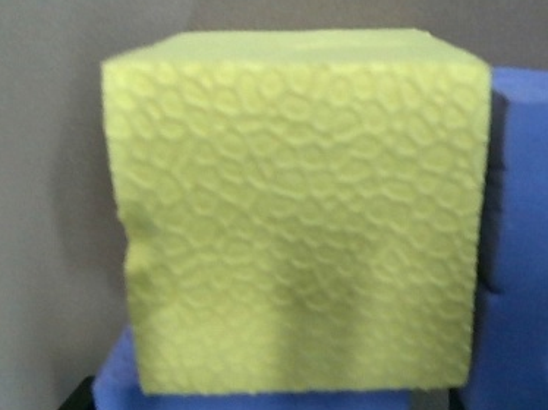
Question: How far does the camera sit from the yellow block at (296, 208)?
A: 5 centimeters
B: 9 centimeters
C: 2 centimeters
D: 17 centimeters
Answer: B

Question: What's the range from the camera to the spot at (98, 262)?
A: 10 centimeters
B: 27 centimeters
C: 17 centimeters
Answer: C

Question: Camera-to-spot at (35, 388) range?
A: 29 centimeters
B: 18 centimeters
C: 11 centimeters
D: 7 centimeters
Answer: B

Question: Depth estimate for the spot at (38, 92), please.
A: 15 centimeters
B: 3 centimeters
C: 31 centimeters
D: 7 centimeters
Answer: A

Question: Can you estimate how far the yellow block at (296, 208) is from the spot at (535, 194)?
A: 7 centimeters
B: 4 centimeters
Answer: B

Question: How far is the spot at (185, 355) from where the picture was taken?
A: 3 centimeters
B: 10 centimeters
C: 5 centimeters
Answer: B

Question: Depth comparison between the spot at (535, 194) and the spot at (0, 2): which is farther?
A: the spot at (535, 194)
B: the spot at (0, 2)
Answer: B

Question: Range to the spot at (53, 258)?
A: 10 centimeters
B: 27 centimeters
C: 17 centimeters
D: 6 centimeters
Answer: C

